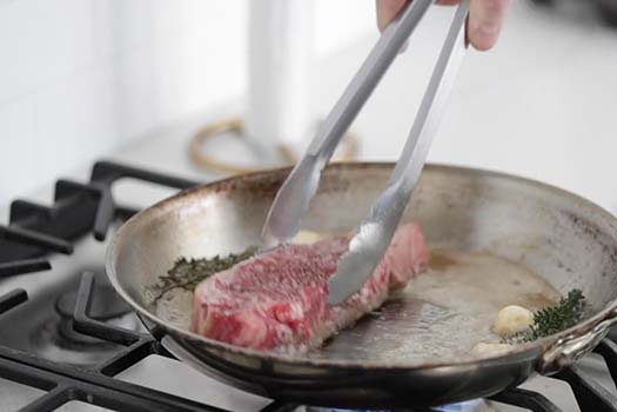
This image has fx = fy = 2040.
The pan rim lies at roughly 1.08 m from the camera.
In this image, the depth of the steak at (297, 292) is roughly 1.21 m.
Looking through the camera, the thyme sprig at (196, 271) is about 1.28 m away.
